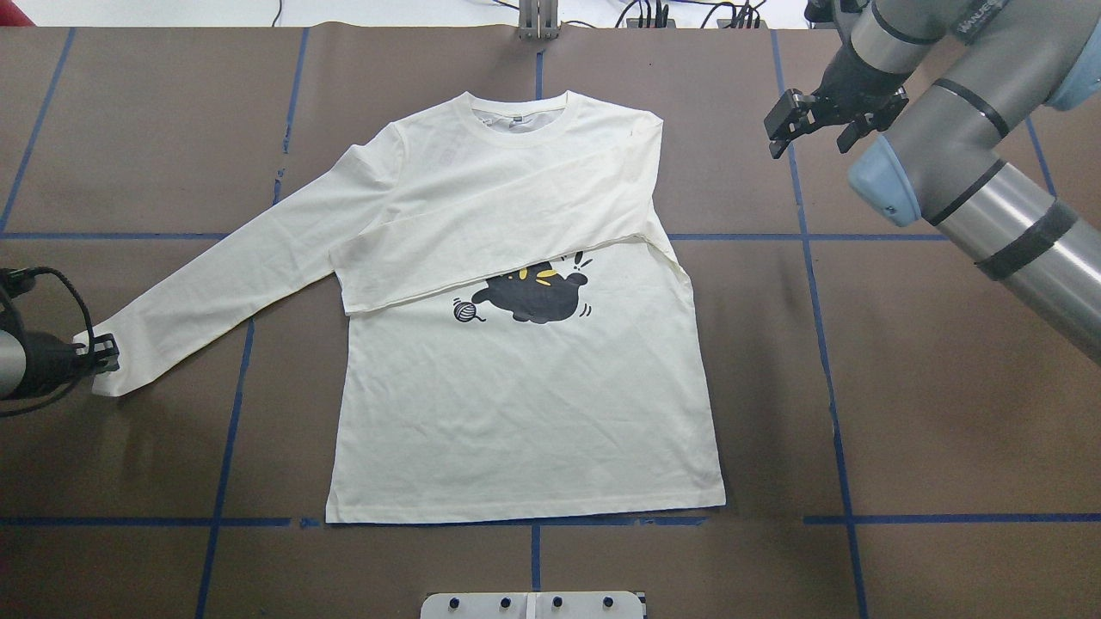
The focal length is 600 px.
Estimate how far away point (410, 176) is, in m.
0.93
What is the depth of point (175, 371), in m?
0.82
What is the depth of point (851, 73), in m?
0.61
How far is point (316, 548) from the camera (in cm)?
74.1
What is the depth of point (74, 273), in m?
0.87
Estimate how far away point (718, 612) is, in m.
0.72
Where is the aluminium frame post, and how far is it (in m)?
(538, 19), 0.991 m
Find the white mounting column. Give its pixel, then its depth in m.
(583, 604), 0.711 m
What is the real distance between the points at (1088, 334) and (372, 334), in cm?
77.1
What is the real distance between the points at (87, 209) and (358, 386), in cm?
50.9
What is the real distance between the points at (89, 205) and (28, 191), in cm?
9.8
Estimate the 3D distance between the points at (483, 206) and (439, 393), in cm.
28.8
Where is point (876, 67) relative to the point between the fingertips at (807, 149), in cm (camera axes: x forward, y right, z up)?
-17.3, -0.4, 3.4
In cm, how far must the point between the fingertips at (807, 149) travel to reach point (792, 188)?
17.7
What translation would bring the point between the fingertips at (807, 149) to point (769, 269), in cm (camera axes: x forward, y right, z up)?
12.2, -0.4, -14.5
